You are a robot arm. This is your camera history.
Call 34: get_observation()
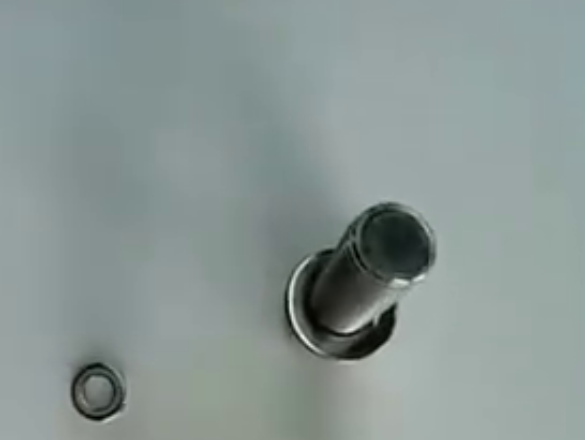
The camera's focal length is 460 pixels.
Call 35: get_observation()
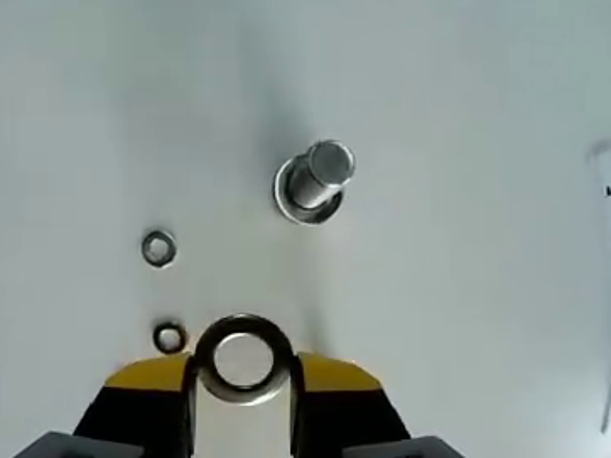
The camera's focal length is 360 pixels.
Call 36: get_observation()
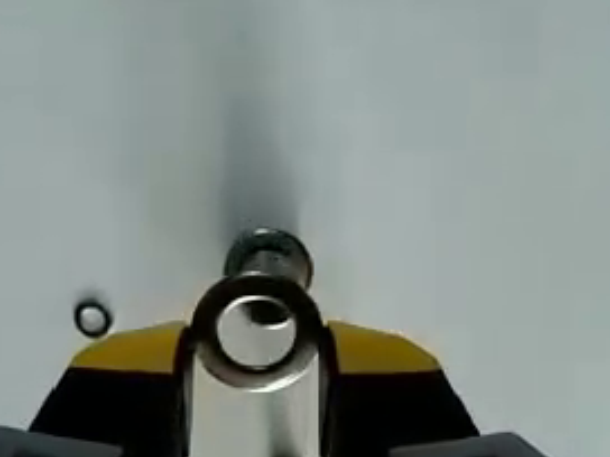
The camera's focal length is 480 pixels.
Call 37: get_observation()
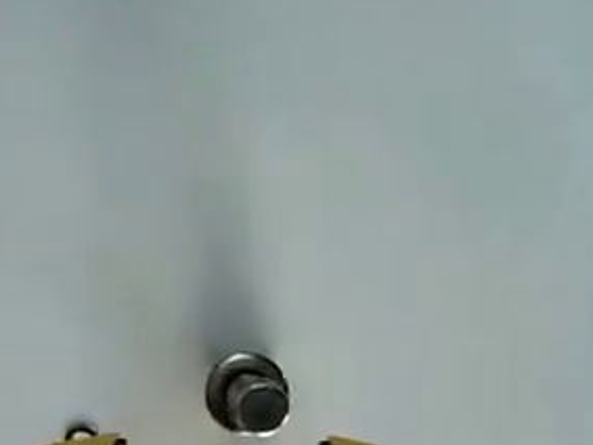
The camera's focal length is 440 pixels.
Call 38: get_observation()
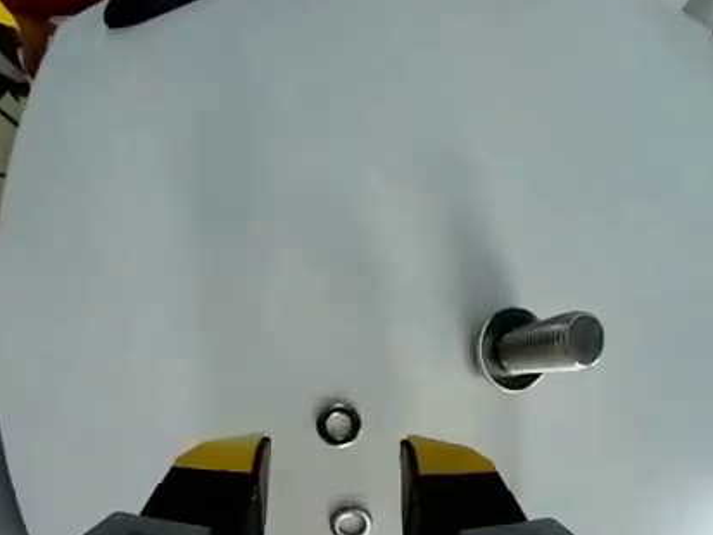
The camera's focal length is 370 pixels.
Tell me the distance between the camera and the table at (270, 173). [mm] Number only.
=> 184
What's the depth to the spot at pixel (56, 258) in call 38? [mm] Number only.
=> 165
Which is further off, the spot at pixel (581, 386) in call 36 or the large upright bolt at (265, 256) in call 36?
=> spot at pixel (581, 386) in call 36
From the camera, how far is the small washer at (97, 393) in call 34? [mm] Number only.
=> 131
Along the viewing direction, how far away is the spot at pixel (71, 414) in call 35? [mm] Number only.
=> 164
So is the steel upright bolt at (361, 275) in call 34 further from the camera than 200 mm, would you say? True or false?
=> False
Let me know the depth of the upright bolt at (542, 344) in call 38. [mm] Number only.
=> 112
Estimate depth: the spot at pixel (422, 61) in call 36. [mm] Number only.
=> 211
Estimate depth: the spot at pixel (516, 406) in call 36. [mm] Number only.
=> 228
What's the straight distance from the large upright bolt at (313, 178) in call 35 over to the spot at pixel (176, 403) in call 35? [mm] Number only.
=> 89
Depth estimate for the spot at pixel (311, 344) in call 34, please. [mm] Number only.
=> 136
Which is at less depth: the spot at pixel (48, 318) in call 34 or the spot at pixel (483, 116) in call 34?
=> spot at pixel (48, 318) in call 34
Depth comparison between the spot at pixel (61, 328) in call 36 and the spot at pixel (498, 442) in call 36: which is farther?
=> spot at pixel (61, 328) in call 36
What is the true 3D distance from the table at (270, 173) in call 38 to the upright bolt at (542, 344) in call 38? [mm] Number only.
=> 150
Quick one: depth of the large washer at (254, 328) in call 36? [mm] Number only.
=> 207
